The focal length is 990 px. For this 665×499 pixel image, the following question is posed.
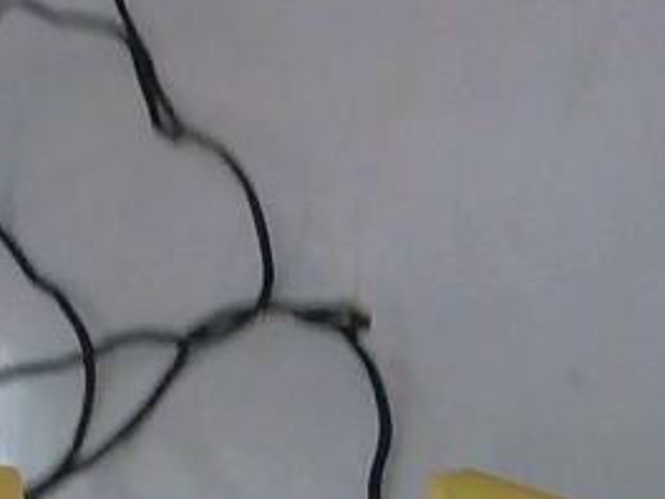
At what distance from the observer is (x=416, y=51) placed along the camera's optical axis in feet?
0.57

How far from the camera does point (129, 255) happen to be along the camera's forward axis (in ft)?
0.57

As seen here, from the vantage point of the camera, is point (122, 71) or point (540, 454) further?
point (122, 71)

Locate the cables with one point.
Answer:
[253, 316]

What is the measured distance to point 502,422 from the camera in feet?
0.50

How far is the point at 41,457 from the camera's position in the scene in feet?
0.55

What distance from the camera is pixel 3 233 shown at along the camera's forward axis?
0.596 feet

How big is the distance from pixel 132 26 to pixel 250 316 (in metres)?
0.07

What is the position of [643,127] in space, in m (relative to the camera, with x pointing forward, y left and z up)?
(0.162, -0.049, 0.020)

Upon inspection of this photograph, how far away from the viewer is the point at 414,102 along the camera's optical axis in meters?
0.17

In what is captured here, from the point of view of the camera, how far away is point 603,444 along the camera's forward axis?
0.15m

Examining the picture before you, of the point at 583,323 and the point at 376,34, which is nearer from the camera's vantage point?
the point at 583,323

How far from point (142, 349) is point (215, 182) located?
3.2 cm

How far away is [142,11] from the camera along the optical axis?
192 millimetres

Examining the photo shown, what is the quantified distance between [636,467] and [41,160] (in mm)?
116

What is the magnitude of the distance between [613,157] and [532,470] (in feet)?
0.16

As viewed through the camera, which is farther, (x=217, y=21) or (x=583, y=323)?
(x=217, y=21)

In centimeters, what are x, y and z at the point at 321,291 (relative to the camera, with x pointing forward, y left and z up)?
(16.5, 0.2, -0.7)
